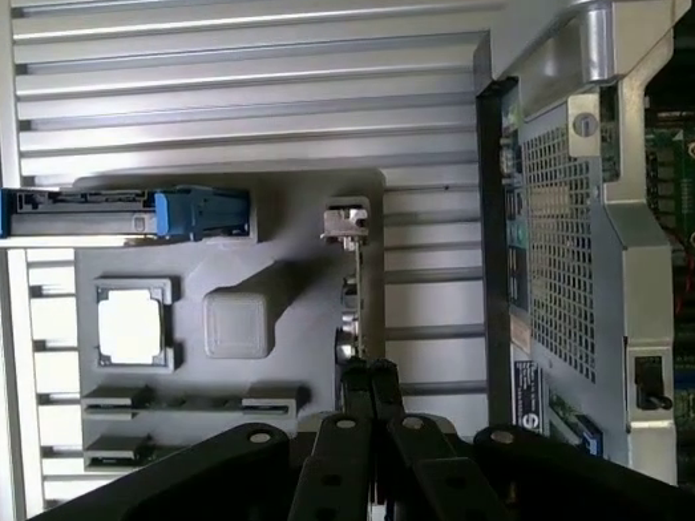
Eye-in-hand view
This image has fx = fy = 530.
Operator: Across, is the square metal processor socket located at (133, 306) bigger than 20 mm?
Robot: Yes
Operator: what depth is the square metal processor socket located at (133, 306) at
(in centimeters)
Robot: Approx. 34.8 cm
